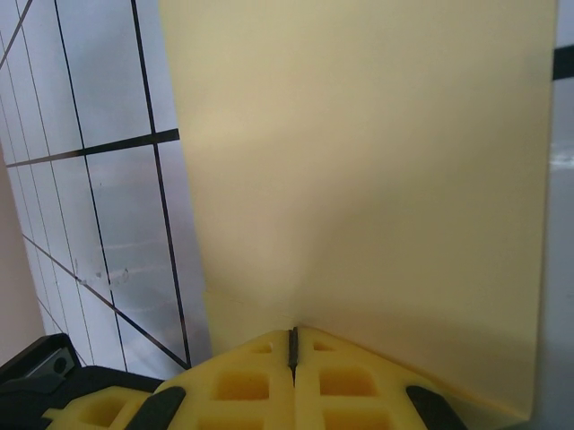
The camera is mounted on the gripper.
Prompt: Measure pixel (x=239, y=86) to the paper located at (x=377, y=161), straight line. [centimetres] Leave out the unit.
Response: 4.5

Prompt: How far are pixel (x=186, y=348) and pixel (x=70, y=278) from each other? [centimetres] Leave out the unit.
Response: 22.3

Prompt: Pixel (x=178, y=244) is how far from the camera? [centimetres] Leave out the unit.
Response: 14.0

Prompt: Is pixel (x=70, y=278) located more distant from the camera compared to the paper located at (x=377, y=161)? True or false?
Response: True

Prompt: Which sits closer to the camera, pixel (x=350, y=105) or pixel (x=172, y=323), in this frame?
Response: pixel (x=350, y=105)

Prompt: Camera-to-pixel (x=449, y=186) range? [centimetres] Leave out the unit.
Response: 5.9

